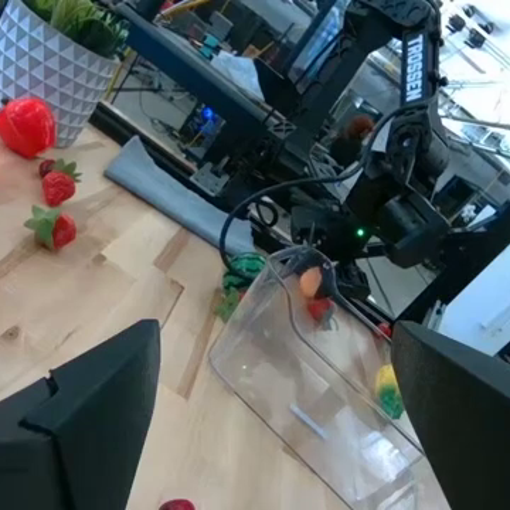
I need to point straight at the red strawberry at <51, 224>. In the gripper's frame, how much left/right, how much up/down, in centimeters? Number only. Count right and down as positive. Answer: (-14.4, 3.4)
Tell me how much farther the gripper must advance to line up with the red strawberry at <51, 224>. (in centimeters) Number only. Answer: 22.3
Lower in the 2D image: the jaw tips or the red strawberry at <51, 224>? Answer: the jaw tips
